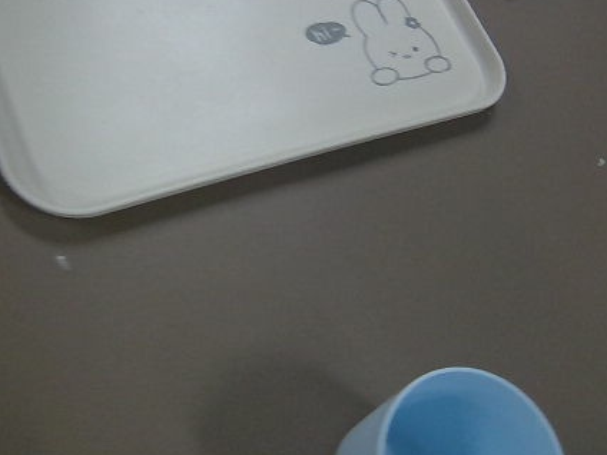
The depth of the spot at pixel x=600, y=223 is 417 mm.
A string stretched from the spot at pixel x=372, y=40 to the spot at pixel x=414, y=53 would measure 28 mm.
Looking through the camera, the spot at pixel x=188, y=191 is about 342 mm away.
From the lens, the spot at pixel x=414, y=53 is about 424 mm away.
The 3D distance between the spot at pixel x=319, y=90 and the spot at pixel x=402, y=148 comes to 60 mm.
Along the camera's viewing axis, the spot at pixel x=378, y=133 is 382 mm out.
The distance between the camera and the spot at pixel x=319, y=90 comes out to 391 mm.
